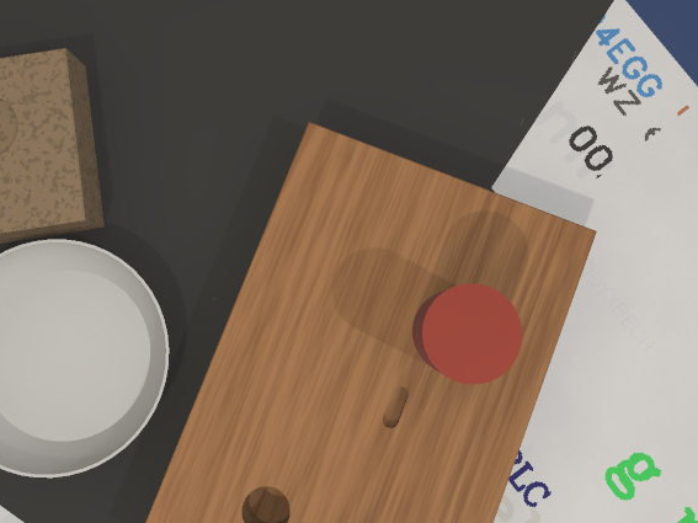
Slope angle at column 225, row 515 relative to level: 0 degrees
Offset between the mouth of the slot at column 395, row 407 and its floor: 0.4 cm
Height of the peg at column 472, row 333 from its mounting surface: 4.9 cm
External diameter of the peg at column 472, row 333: 3.1 cm
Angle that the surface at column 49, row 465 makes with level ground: 60 degrees
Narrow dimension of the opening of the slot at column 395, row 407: 0.6 cm
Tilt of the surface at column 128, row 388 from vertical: 90 degrees
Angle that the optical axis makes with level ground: 85 degrees
